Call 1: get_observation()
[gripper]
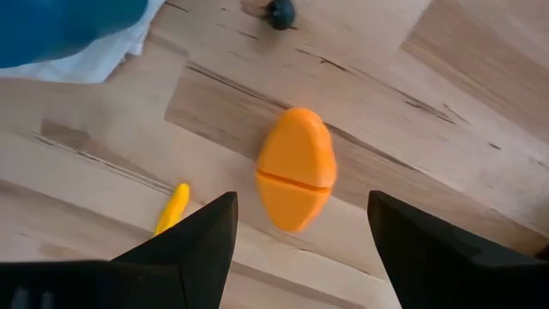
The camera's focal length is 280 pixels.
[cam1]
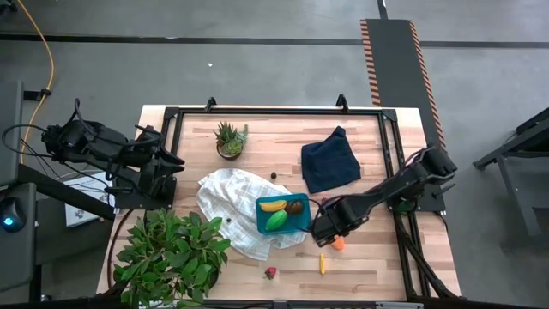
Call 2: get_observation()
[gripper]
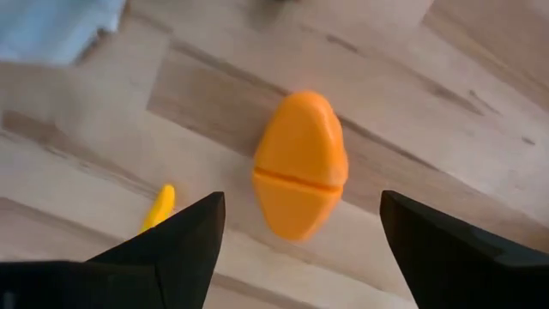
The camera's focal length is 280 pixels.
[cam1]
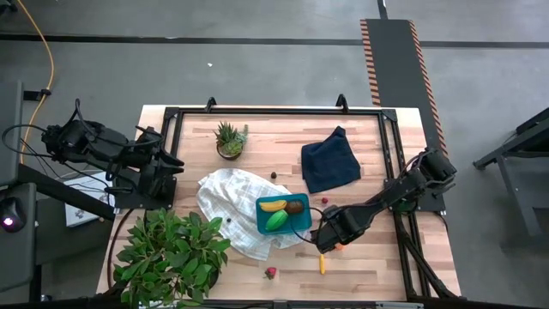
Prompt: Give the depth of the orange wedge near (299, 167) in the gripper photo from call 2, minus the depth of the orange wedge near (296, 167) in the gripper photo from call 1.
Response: -2.5 cm.

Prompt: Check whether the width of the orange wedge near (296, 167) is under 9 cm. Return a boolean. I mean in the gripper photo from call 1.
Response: True

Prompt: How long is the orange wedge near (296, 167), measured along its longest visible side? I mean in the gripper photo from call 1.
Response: 6.9 cm.

